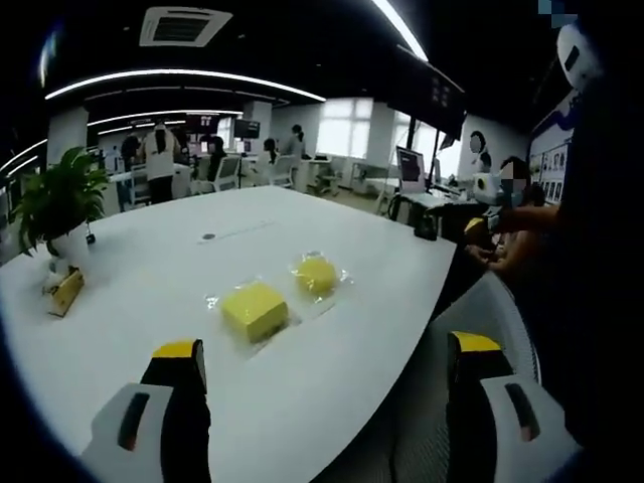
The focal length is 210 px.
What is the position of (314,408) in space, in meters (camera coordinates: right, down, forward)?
(-0.013, 0.199, 0.198)

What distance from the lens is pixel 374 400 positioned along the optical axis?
0.691 ft

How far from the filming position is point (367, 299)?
0.411 meters

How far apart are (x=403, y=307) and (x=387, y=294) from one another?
4.8 centimetres

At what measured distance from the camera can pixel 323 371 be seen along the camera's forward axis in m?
0.250

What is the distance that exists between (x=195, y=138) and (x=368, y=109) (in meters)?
4.063

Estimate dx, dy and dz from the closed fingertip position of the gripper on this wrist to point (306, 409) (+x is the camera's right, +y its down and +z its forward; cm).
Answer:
(-2.0, 14.8, 7.1)

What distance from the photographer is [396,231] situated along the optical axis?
800 mm

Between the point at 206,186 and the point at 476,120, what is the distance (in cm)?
514.0

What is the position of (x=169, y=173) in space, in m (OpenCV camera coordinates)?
(-1.921, -0.838, 2.005)

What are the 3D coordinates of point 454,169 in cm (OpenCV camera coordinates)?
(270.8, -152.0, 371.3)

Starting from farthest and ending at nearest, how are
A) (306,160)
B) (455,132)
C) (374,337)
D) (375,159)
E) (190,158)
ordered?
(375,159), (306,160), (190,158), (455,132), (374,337)

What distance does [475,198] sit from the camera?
37.3 cm

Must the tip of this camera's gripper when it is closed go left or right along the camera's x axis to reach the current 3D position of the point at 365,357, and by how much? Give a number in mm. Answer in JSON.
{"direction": "right", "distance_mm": 62}

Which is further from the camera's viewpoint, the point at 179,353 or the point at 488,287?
the point at 488,287

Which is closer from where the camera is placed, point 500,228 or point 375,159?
point 500,228

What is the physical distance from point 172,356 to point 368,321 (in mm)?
333

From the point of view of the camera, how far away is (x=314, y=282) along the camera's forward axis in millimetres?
395

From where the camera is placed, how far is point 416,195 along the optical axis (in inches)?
40.47

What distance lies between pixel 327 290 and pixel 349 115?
5.622 meters

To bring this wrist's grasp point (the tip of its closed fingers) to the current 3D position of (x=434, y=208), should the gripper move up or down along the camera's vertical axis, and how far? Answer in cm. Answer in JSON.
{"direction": "up", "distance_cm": 12.4}

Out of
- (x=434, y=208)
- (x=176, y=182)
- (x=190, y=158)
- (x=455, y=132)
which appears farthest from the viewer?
(x=190, y=158)

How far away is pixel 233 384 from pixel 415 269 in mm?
503

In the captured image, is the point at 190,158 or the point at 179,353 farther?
the point at 190,158

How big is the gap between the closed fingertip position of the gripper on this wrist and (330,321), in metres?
0.235

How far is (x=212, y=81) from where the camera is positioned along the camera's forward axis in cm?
348.2

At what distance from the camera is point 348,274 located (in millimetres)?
487
